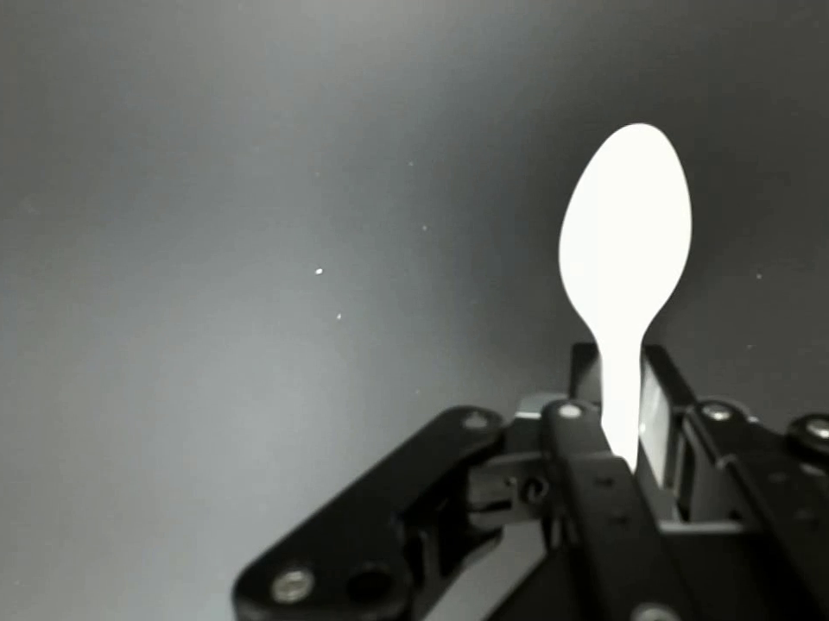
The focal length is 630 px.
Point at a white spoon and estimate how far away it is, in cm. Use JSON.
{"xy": [624, 280], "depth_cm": 16.9}
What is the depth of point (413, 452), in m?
0.112
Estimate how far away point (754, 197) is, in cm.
19.1
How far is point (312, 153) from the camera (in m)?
0.181
